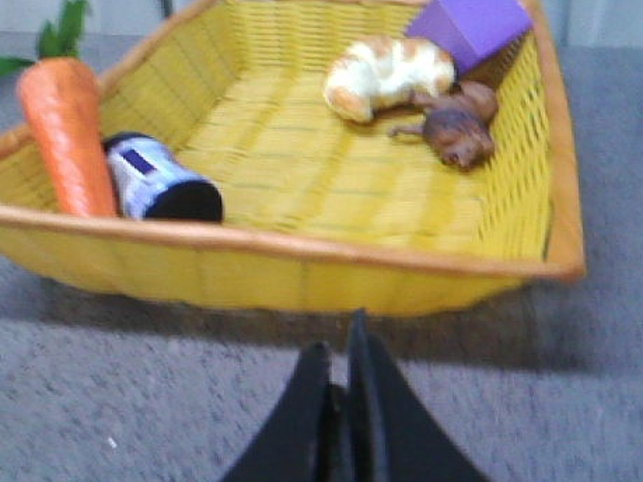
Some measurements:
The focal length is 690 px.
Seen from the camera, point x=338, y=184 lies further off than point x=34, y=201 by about 7.6 centimetres.
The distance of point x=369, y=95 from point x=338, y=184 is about 9.0 centimetres.
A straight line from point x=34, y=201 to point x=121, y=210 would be 5.1 centimetres long.
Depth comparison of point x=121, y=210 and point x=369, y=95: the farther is point x=369, y=95.
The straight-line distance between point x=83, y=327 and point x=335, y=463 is 26.6 centimetres.
